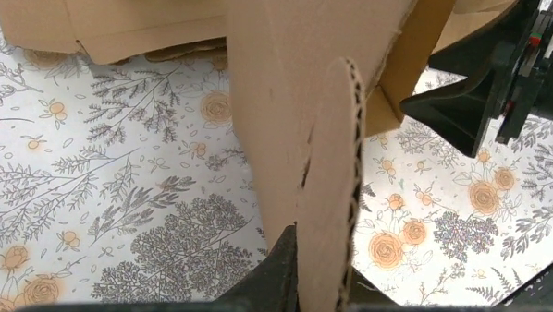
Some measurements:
Operator: How far from the camera would you say pixel (166, 254) is in inches?
Robot: 15.1
Operator: Looking at this photo, what's the depth of pixel (479, 296) in inches?
Robot: 16.1
Operator: How far does the camera sit from pixel (69, 294) in inches?
Robot: 14.2
Operator: Under 29 in from the camera, pixel (79, 270)? Answer yes or no.
Robot: yes
Operator: Tell which is farther away: pixel (534, 22) or pixel (477, 272).
Robot: pixel (477, 272)
